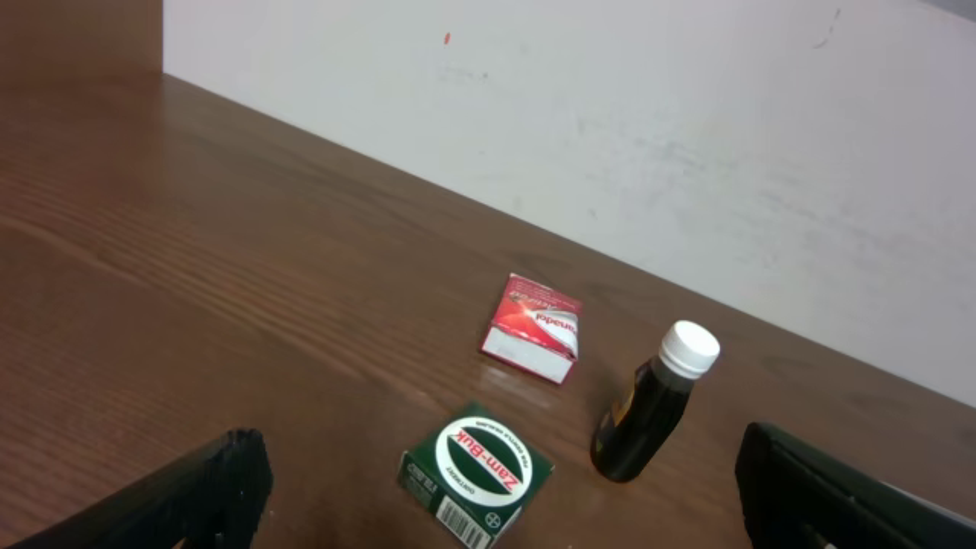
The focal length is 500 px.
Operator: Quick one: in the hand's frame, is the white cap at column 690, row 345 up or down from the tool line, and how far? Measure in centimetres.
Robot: Down: 8.5 centimetres
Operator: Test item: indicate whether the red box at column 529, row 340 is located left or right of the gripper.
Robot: Right
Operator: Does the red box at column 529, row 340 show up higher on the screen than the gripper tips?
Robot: Yes
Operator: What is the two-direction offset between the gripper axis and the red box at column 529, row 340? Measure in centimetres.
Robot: Right: 2.7 centimetres; down: 13.2 centimetres
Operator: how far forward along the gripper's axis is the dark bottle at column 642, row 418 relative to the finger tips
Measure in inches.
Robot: About 6.3 inches
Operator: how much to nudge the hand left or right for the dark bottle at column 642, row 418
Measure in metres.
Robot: Right: 0.091 metres
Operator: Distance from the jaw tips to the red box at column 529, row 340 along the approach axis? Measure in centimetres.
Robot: About 23.7 centimetres
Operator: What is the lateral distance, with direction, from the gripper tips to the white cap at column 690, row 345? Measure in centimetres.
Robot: Right: 11.1 centimetres
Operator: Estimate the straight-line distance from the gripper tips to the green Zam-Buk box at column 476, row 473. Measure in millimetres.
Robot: About 176 millimetres
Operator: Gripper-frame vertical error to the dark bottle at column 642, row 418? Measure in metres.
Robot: Down: 0.136 metres
